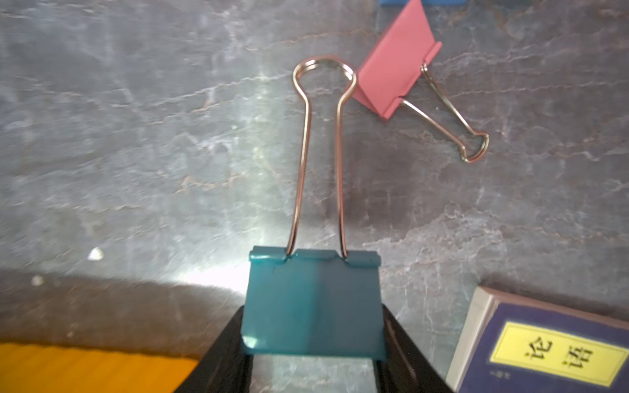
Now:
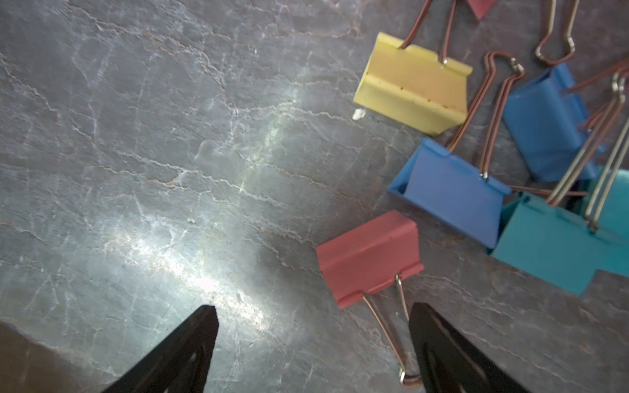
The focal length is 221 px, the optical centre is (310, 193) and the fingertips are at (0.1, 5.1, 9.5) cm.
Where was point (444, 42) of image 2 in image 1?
out of view
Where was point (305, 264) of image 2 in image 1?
[343, 109]
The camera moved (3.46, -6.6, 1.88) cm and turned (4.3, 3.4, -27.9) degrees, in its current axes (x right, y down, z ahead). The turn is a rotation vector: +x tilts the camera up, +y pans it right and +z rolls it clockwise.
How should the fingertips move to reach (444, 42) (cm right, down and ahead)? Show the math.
In image 1: out of view, so can't triangulate
Estimated depth ≈ 12.2 cm
Right of the camera ≈ 7.4 cm
Down from the camera ≈ -7.8 cm
Offset = (right, down, depth) − fingertips = (7.4, -7.8, 12.2) − (0.1, 5.1, 9.5) = (7.3, -12.9, 2.7) cm
Between the fingers? no
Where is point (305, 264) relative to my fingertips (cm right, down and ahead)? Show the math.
In image 1: (343, 109)
Lens distortion: small, but non-square pixels can throw off triangulation
Estimated depth ≈ 13.1 cm
Right of the camera ≈ -0.3 cm
Down from the camera ≈ 3.9 cm
Offset = (right, down, depth) − fingertips = (-0.3, 3.9, 13.1) − (0.1, 5.1, 9.5) = (-0.4, -1.2, 3.6) cm
Between the fingers? no
